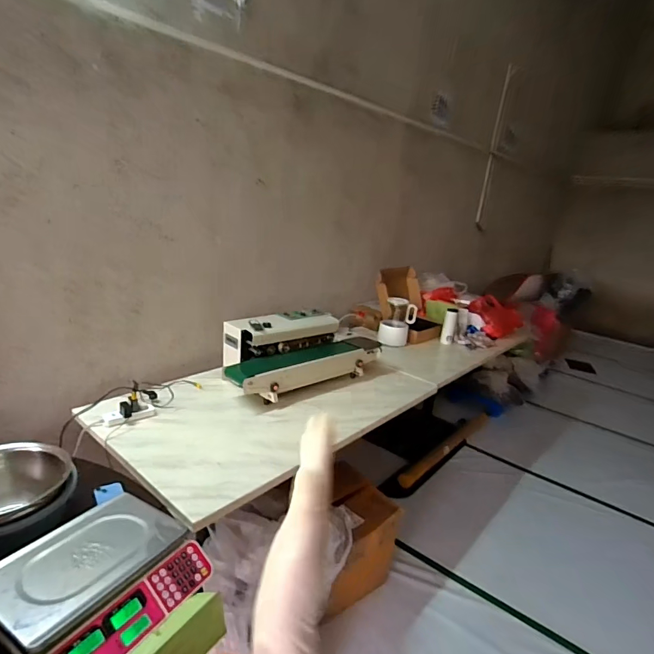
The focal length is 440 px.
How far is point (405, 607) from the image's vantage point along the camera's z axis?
1.760 m

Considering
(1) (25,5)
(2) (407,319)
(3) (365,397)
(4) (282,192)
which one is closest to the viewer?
(1) (25,5)

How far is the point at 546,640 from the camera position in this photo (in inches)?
66.28

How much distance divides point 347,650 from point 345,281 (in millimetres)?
1914

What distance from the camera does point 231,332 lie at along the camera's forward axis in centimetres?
181.7

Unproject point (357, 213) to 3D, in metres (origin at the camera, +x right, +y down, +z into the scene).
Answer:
(0.165, -0.644, 2.571)

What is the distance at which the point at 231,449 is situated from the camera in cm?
138.2

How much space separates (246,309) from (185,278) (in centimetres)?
41.1

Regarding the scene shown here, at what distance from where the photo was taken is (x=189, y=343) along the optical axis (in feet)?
6.439

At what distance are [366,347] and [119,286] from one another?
115.1cm

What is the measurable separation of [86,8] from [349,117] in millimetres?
1224

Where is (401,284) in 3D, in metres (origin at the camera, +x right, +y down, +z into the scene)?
(0.477, -0.274, 2.946)

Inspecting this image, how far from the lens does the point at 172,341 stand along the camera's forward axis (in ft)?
6.215

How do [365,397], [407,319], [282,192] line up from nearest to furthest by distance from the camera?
[365,397], [282,192], [407,319]

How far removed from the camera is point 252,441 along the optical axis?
1.412 metres

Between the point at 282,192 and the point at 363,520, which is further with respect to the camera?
the point at 282,192

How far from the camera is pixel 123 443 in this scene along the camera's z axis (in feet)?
4.526

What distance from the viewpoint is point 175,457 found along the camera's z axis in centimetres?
134.4

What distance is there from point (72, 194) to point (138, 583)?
1243 millimetres

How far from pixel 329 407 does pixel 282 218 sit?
3.485ft

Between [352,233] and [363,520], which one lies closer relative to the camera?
[363,520]

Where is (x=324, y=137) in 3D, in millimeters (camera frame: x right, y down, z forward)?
(-22, -935, 2235)

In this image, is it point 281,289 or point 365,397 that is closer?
point 365,397
